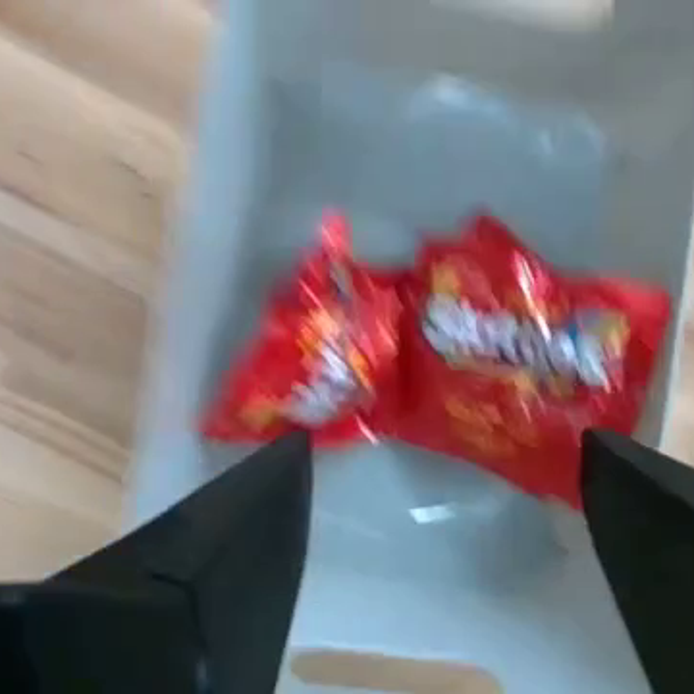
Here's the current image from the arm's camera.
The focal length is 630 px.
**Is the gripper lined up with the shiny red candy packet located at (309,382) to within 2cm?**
Nope

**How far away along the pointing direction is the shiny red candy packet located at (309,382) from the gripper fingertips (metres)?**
0.055m

